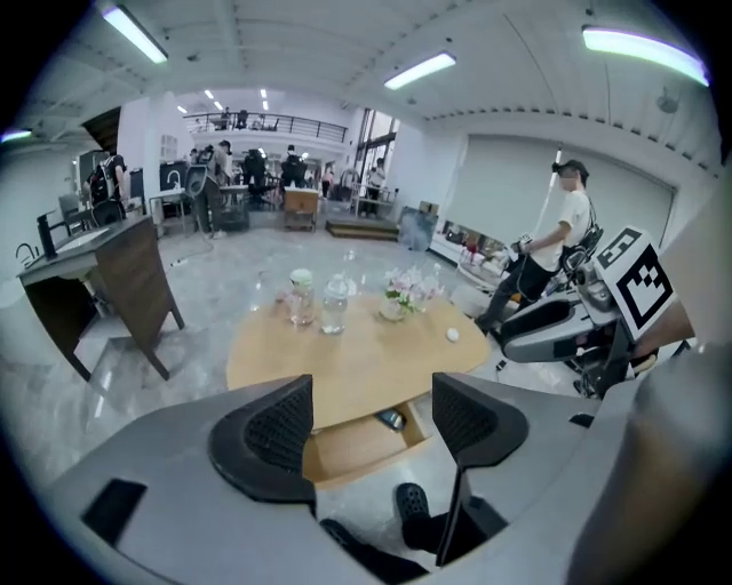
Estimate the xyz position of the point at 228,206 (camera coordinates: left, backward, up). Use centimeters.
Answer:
(253.2, -238.4, 150.8)

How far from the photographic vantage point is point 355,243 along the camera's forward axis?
2.976m

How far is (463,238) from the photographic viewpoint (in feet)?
9.886

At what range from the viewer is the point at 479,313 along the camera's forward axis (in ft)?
5.098

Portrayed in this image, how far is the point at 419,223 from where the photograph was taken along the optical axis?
3.137 metres

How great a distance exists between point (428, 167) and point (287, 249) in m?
3.324

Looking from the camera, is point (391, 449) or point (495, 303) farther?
point (495, 303)

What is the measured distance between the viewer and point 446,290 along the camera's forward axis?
2.143 meters

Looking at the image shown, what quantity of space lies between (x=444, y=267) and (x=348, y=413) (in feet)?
9.684

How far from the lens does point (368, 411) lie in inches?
14.65

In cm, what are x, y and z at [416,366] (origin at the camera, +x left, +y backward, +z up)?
(-14.7, -51.9, -24.1)

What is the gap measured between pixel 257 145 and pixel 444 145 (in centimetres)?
694.5

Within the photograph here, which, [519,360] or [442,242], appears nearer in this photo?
[519,360]

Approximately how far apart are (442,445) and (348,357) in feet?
2.319

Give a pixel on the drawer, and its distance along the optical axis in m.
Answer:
(357,446), 0.372 m

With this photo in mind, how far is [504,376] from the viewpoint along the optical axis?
1065mm

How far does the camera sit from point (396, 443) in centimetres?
39.3

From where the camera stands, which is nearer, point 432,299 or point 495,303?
point 432,299
